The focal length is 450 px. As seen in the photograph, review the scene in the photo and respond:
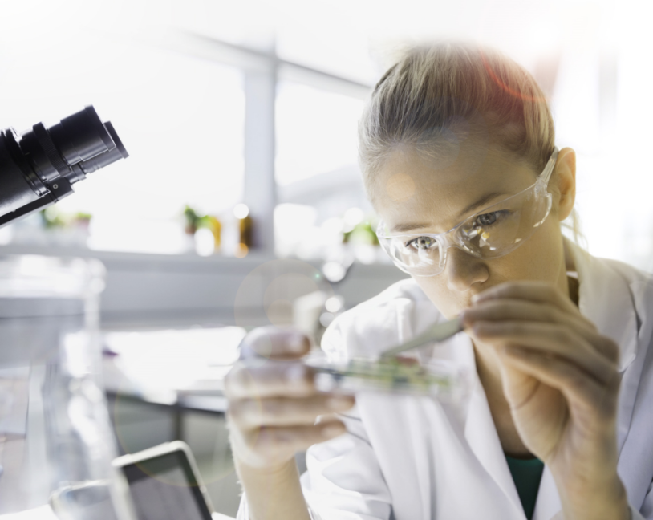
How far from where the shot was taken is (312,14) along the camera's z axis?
0.96 ft

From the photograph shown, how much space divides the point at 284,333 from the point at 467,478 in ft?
0.66

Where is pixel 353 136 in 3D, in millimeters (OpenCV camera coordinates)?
(19, -87, 313)

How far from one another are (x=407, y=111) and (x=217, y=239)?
1.42m

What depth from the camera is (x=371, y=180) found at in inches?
12.3

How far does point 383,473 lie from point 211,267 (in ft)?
3.43

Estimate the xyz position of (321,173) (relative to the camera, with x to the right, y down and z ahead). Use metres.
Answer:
(0.00, -0.06, 0.32)

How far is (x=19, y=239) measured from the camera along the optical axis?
3.74ft

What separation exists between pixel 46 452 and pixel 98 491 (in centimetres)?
5

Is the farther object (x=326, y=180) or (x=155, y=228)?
(x=155, y=228)

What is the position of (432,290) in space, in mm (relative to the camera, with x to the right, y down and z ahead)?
(72, 21, 305)

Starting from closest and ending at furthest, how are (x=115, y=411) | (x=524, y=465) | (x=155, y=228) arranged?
(x=524, y=465) → (x=115, y=411) → (x=155, y=228)

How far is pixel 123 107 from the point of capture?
315mm

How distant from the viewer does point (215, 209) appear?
1.63 ft

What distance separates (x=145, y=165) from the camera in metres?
0.33

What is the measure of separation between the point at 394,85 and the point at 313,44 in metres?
0.07

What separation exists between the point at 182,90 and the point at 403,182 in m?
0.18

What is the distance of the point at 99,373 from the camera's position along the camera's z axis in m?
0.35

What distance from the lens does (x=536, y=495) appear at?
27 centimetres

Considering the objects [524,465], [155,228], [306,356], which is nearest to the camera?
[306,356]

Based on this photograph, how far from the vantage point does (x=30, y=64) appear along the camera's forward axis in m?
0.32

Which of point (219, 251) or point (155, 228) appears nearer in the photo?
point (155, 228)

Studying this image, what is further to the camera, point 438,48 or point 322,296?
point 322,296
